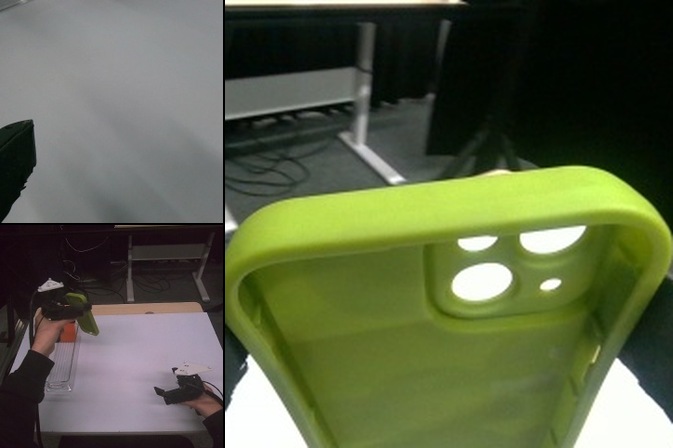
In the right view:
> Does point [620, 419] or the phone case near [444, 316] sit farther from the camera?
Point [620, 419].
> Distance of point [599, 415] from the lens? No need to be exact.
362 mm.
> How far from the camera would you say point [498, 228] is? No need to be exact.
64 mm.
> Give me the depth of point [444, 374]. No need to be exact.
96 mm.
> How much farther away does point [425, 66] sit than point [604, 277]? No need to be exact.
2455 mm.
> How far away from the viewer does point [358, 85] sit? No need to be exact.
1743 mm.
